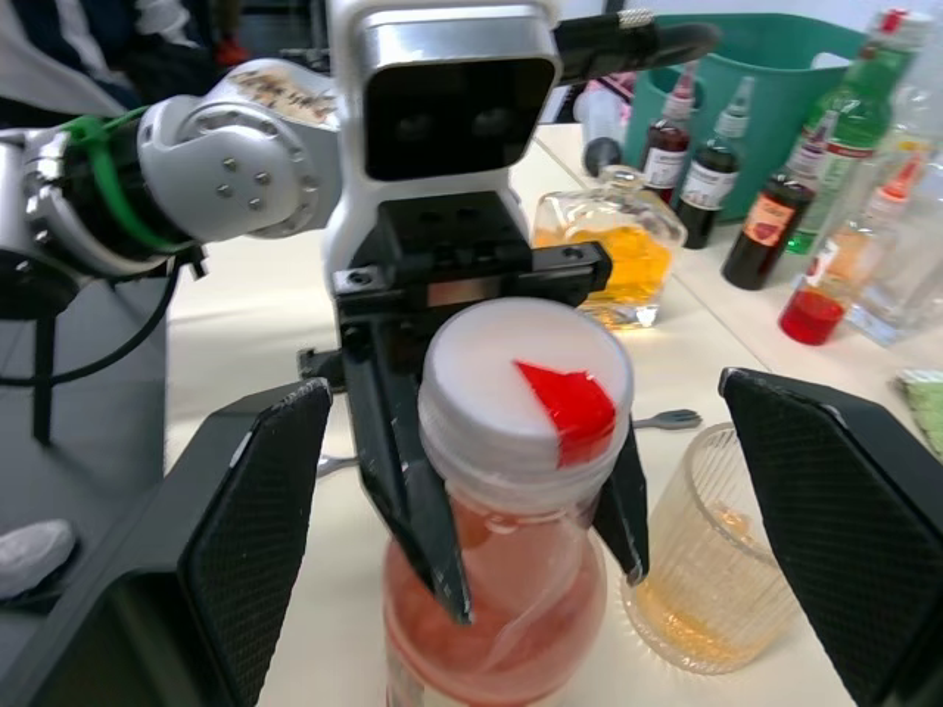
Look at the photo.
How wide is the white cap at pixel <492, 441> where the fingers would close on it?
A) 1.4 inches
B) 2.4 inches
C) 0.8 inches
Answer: A
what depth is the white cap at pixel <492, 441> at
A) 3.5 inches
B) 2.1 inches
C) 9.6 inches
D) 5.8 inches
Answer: A
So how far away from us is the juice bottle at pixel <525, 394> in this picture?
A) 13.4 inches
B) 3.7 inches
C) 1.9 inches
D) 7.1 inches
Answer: B
